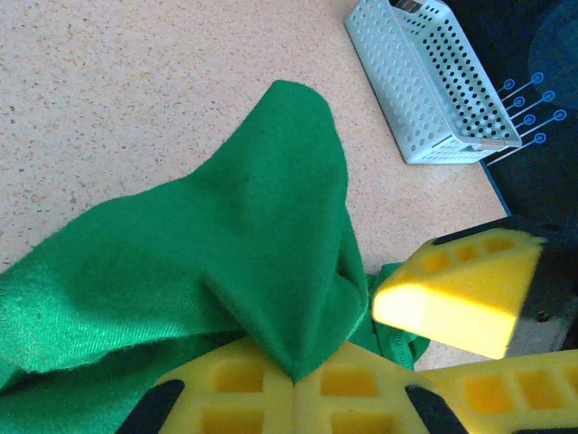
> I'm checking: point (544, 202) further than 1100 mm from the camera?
no
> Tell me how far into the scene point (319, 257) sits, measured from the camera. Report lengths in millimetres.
Looks like 84 mm.
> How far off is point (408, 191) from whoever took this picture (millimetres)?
It's about 484 mm away.
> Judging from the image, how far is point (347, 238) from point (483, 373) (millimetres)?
Estimated: 51 mm.
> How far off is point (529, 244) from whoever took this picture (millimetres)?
Point (529, 244) sits about 127 mm away.
